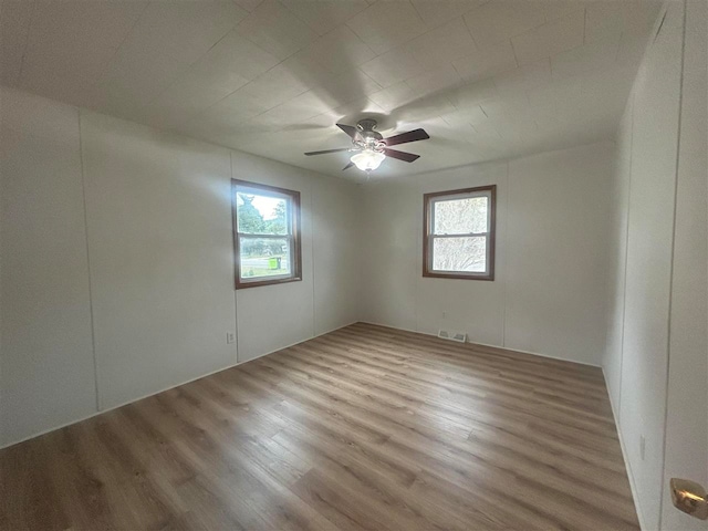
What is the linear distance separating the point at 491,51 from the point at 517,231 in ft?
8.27

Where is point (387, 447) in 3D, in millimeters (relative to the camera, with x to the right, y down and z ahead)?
(233, 1256, 1936)

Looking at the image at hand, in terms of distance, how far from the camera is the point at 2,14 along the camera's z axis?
52.8 inches

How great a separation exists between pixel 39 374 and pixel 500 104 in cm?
409

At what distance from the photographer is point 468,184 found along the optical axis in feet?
12.9

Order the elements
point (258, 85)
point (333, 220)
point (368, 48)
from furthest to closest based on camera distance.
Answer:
point (333, 220) → point (258, 85) → point (368, 48)

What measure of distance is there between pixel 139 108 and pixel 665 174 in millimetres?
3359

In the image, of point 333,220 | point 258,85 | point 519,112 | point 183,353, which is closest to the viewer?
point 258,85

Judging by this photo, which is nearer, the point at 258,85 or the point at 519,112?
the point at 258,85

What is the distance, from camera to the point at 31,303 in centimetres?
205

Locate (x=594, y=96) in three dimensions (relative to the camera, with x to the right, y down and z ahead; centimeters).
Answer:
(180, -126, 210)

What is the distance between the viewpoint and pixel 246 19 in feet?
4.56

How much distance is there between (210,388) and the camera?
2.80 metres

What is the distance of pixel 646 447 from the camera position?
1326 millimetres

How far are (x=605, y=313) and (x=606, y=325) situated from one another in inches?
5.7

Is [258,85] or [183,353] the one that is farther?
[183,353]

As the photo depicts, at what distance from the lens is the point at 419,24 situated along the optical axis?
4.67ft

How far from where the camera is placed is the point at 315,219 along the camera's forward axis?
4316 millimetres

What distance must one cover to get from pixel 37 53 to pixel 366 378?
11.2 ft

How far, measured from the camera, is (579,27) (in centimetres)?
143

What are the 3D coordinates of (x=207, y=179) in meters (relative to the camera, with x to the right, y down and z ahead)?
(-1.60, -0.94, 3.06)

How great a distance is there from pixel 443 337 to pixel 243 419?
9.80 ft
